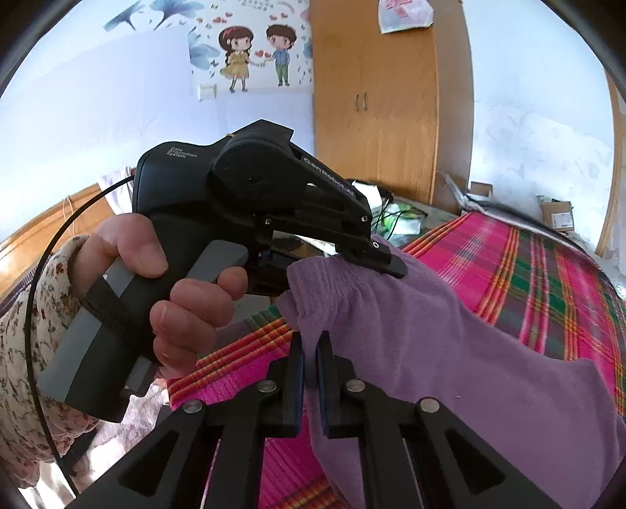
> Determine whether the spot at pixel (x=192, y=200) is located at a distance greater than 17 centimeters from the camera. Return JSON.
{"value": false}
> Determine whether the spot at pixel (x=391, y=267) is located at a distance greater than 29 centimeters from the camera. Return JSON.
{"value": false}
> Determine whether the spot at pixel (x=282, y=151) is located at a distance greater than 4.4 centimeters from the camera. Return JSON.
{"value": true}
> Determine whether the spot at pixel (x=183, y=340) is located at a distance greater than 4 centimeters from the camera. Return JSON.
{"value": true}
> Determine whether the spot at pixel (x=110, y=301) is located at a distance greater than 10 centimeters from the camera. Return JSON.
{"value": false}
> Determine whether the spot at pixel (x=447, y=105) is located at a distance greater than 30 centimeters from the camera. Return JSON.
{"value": true}
